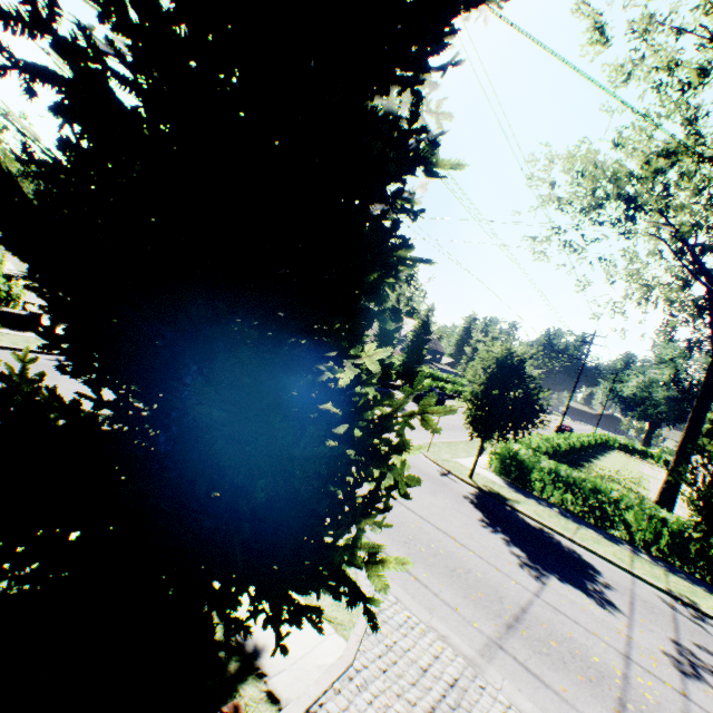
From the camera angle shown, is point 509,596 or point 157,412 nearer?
point 157,412

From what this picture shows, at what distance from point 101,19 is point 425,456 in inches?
667

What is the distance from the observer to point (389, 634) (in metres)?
5.80

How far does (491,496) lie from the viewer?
14453 millimetres

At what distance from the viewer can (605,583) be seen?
33.7 ft

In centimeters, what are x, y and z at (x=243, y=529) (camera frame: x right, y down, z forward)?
(-71, 109, 224)

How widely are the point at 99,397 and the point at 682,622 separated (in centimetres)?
1435

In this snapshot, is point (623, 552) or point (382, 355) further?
point (623, 552)

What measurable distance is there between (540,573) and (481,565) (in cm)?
199

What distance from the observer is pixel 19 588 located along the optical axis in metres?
2.55

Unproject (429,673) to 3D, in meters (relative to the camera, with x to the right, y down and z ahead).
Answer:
(1.09, 4.75, 5.34)

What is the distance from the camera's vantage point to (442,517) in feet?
36.0

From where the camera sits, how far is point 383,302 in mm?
3363

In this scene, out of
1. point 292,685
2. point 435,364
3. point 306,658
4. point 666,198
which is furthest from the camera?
point 435,364

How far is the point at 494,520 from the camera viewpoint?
39.7ft

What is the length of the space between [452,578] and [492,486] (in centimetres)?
856

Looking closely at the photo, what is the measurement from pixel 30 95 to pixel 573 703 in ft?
31.7

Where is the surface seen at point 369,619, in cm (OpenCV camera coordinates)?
(11, 222, 300)

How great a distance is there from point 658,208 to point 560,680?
18.6m

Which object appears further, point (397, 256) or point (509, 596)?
point (509, 596)

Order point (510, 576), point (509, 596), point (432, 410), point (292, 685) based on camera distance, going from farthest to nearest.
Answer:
point (510, 576) > point (509, 596) > point (292, 685) > point (432, 410)

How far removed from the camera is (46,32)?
217cm

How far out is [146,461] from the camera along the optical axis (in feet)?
10.6
